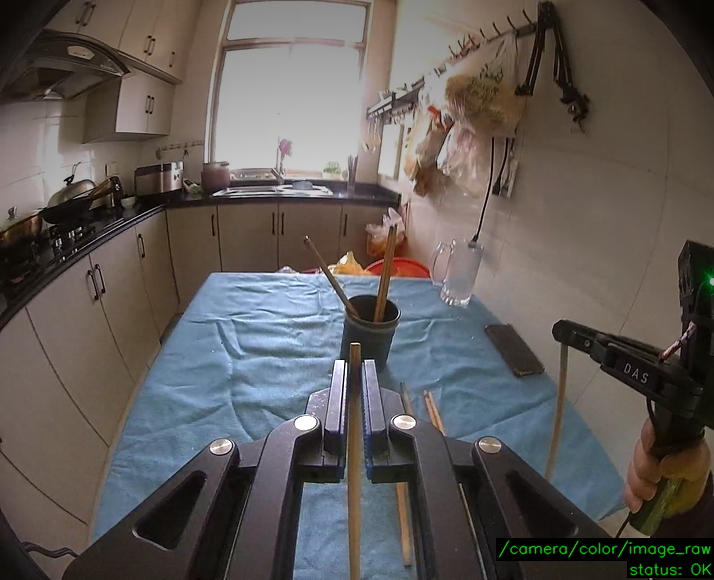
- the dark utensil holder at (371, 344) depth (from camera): 15 inches.
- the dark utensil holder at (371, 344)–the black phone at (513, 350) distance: 13 inches.
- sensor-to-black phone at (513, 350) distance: 19 inches.
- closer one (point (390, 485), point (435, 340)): Point (390, 485).
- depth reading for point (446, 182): 41 inches.
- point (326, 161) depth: 77 inches.
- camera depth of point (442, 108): 25 inches.
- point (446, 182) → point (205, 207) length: 51 inches.
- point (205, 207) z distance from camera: 54 inches.
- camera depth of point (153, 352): 48 inches.
